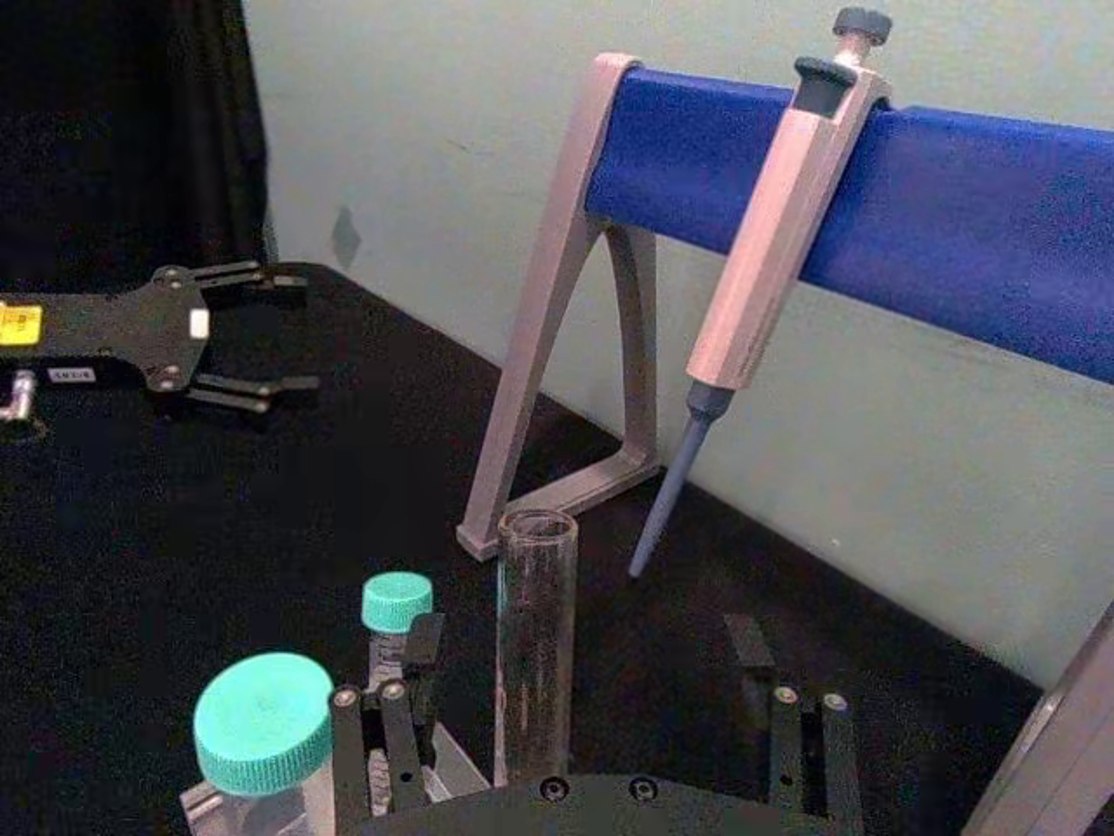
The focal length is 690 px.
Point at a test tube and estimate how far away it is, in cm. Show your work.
Location: (536, 629)
Opposite edges: (496, 646), (573, 650)
Apparent size = sqrt((573 - 496)**2 + (650 - 646)**2) = 77 px
Actual size ~ 1.8 cm
Depth = focal length * actual size / apparent size = 690 * 1.8 / 77 = 16.1 cm
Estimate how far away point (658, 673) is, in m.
0.351
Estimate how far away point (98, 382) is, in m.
0.326
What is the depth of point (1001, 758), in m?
0.320
